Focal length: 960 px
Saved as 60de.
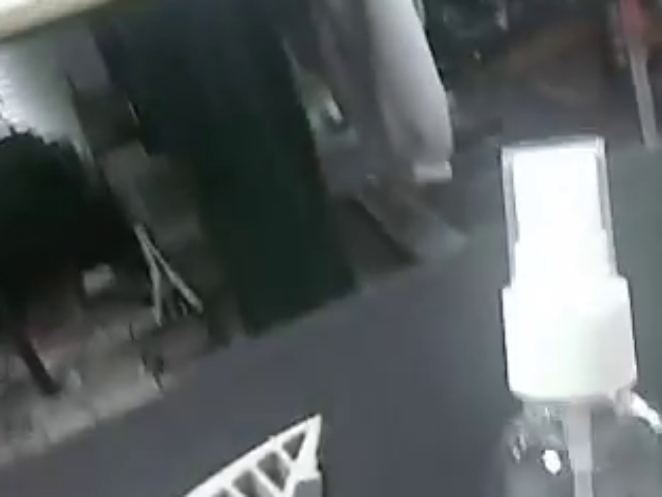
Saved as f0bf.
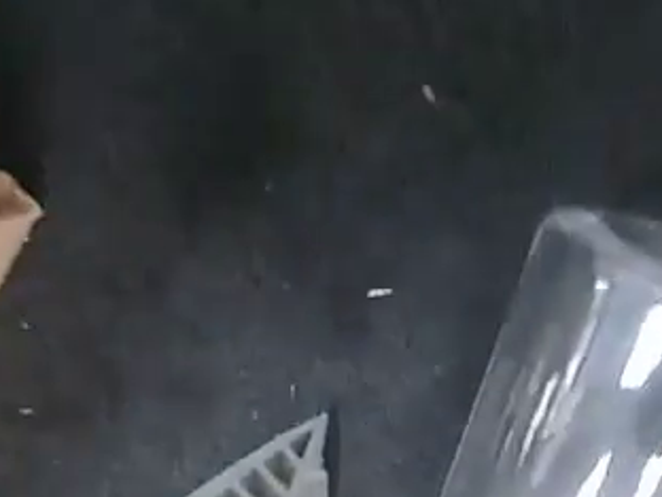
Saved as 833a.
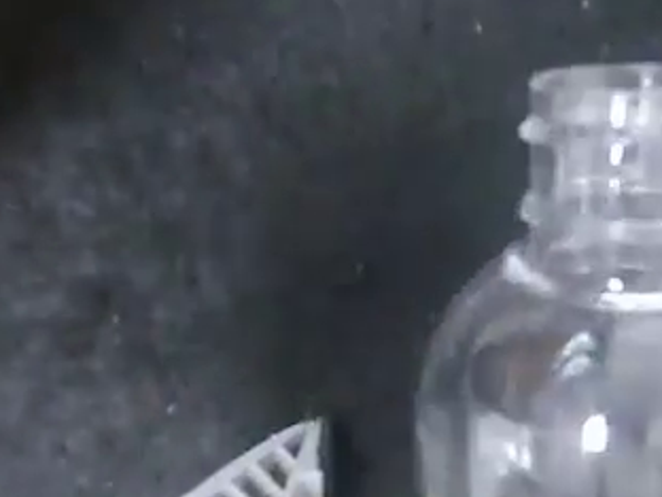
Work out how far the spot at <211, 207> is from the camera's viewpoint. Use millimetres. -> 113 millimetres.
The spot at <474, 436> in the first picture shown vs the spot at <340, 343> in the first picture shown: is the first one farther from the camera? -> Nope.
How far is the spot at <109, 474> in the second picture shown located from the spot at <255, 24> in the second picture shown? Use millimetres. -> 77 millimetres.
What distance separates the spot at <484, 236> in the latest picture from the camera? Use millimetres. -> 113 millimetres.
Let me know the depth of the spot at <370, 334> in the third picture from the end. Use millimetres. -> 451 millimetres.
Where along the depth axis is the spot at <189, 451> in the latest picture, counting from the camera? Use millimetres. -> 119 millimetres.
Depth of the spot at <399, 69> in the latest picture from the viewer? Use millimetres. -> 109 millimetres.
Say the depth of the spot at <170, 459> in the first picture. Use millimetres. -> 411 millimetres.
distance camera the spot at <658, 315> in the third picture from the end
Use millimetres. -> 393 millimetres.
